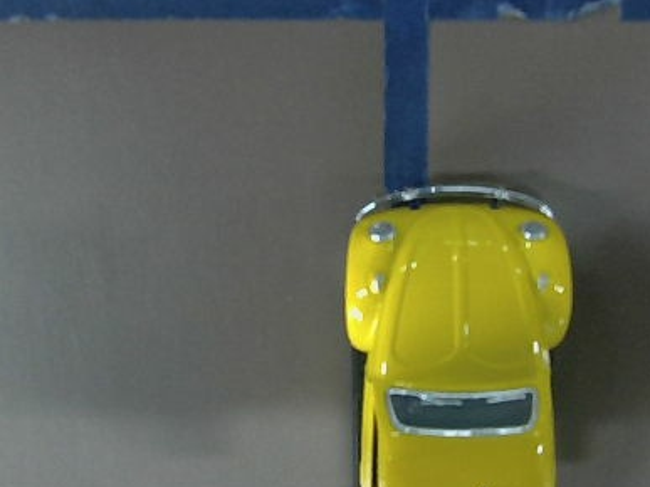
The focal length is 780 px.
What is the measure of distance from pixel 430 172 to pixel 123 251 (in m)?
0.07

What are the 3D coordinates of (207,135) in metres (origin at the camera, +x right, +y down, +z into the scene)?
(-0.027, -0.025, 0.181)

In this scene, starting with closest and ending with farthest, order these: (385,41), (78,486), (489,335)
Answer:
(489,335)
(385,41)
(78,486)

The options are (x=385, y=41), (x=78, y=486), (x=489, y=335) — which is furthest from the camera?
(x=78, y=486)

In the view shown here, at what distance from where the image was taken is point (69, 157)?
18.4 centimetres

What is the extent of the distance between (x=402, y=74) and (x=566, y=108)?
0.04 m

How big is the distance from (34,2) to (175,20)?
3.2 centimetres

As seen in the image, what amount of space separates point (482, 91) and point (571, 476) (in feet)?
0.32

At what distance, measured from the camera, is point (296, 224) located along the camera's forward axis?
18.3cm

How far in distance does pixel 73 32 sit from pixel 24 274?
58mm

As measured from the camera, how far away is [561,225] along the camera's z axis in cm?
17.9

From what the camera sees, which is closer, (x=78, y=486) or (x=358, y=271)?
(x=358, y=271)

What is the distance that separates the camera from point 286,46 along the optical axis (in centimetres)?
17.7

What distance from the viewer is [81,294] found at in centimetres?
19.0

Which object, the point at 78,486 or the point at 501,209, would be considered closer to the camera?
the point at 501,209

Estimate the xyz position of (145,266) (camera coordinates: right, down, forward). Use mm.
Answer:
(-43, 5, 187)

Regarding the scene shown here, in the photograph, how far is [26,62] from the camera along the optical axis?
0.18 metres

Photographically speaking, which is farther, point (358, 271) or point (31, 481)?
point (31, 481)

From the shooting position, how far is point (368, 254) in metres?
0.16

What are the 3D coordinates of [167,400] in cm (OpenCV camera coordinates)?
(-3.9, 3.9, 19.2)

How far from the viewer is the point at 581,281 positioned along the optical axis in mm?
181

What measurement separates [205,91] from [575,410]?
0.379ft

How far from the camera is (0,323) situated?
192mm
